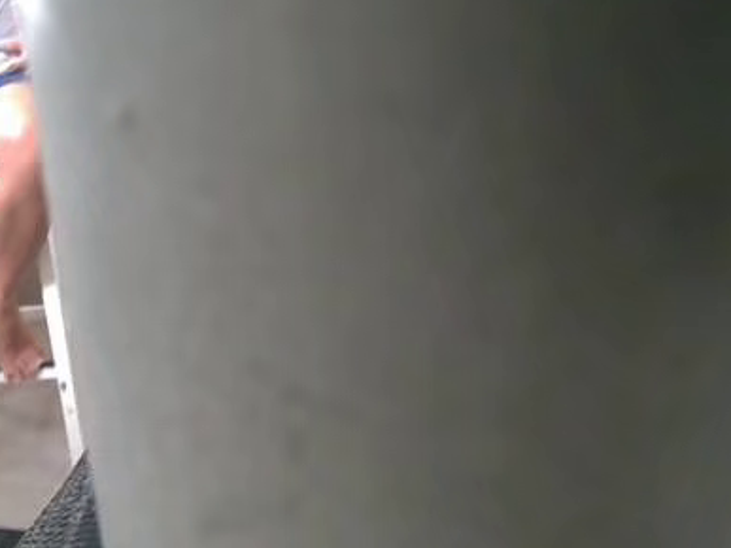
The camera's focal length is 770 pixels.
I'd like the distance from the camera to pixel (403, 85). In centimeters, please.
5
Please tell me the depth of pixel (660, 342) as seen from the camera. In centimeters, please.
5
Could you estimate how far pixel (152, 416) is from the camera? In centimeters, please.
6
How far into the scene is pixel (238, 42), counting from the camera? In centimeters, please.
5
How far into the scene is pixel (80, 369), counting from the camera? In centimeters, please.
6
